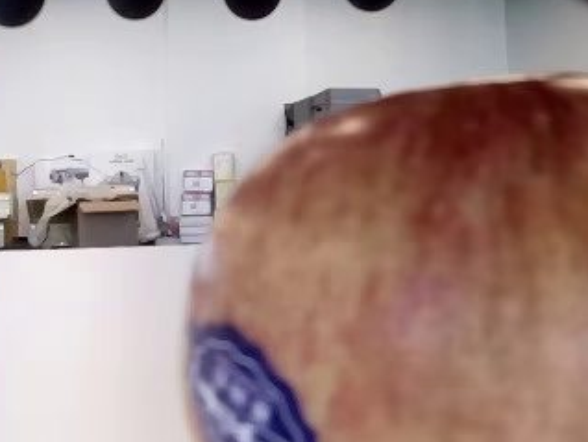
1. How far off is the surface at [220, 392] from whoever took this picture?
Around 3.1 in.
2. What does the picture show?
It shows a close-up of a blurry, apple-like object with a blue sticker, with boxes and a pale wall in the background.
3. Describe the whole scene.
A large, blurry, rounded object with mottled red and tan skin, like an apple, fills the right side of the view and has a blue sticker on it. Behind it, a cardboard box, stacked small boxes and other clutter sit along the top of a white surface. The wall behind is pale, and dark rounded shapes line the top edge of the picture.
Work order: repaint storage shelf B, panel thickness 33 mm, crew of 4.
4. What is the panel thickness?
The panel thickness is 33 mm.
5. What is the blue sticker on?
The blue sticker is on the large, rounded, red and tan object.
